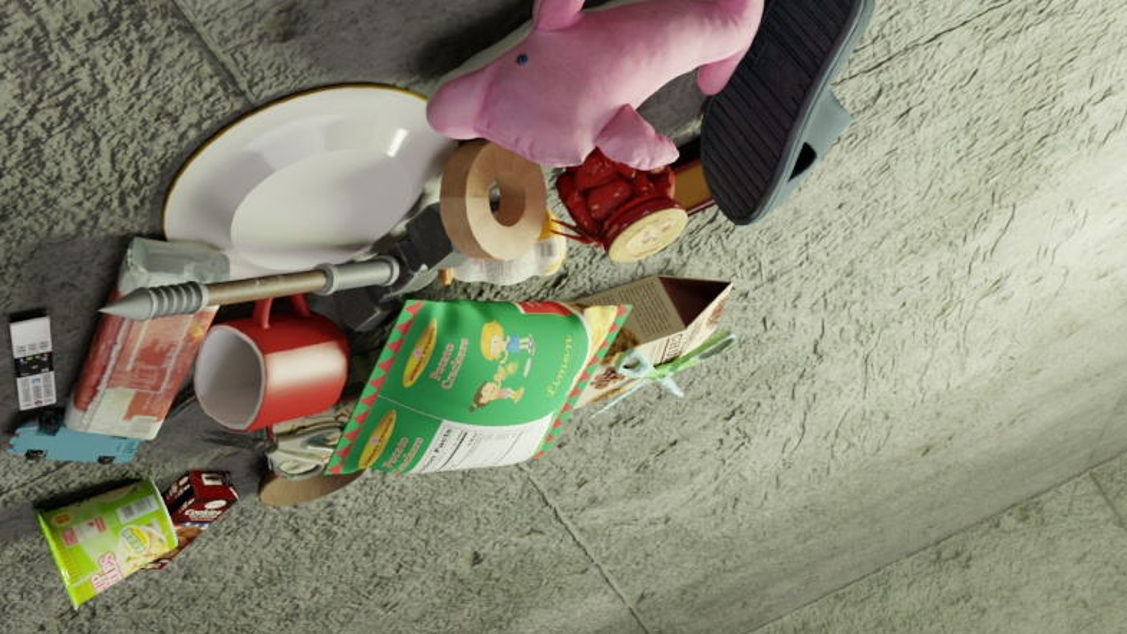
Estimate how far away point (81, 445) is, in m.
1.10
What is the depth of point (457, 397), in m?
1.13
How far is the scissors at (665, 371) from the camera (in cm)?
132.9
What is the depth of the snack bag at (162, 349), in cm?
102.3
